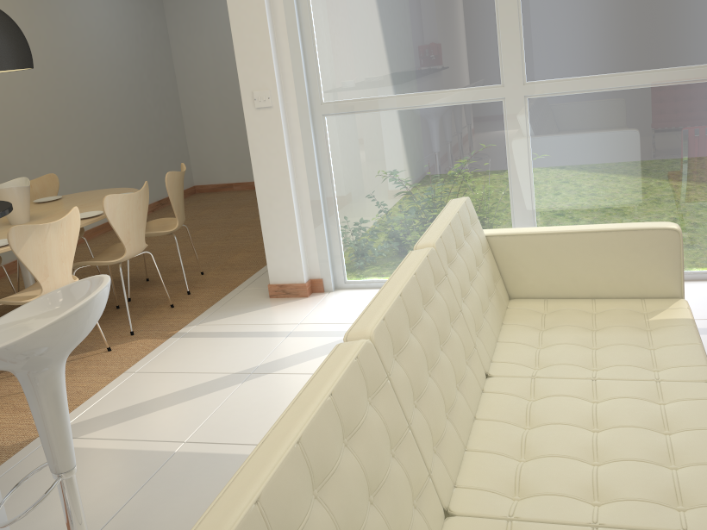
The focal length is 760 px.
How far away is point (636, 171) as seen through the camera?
4472mm

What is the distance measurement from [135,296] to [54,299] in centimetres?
337

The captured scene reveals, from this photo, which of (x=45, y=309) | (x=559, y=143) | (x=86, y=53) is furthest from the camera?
(x=86, y=53)

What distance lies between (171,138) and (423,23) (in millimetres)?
5570

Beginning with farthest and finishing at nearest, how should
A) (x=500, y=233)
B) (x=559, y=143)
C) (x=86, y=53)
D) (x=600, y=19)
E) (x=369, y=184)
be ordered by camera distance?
(x=86, y=53)
(x=369, y=184)
(x=559, y=143)
(x=600, y=19)
(x=500, y=233)

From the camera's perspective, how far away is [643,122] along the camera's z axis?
4.38 meters

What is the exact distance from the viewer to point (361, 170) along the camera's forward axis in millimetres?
4973

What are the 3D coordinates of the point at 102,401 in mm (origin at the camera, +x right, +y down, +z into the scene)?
(-1276, 689, 3970)

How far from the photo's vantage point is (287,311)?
4.95 metres

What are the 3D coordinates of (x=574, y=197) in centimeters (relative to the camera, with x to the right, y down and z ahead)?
(136, -41, 462)

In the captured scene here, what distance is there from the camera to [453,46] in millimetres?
4561

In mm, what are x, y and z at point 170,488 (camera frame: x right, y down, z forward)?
(-718, 874, 3078)

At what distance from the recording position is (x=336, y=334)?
4.44 meters

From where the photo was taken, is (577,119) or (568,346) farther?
(577,119)

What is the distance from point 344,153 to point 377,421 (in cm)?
343

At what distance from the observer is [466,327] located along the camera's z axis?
259 centimetres

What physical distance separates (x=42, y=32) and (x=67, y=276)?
396 centimetres

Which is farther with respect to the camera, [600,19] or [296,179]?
[296,179]

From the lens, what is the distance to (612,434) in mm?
2187

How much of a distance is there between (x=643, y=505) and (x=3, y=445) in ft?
9.64

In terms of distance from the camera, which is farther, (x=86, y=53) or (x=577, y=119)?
(x=86, y=53)

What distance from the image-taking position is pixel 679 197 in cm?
445

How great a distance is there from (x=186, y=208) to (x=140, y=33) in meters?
2.13
